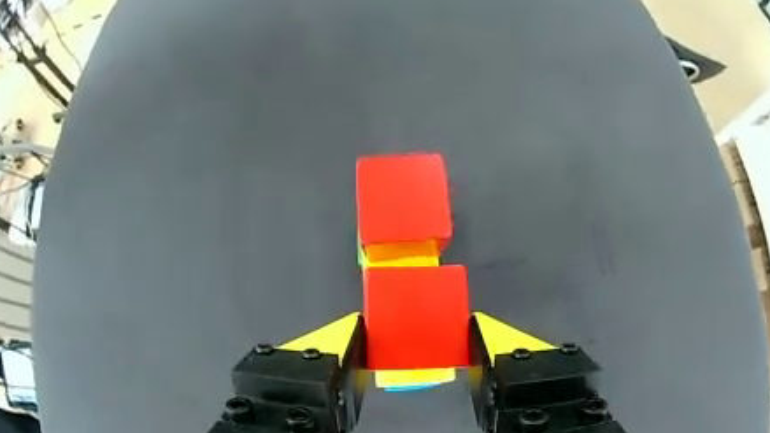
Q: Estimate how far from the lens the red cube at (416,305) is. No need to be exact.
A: 0.10 m
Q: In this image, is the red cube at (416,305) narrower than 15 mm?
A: no
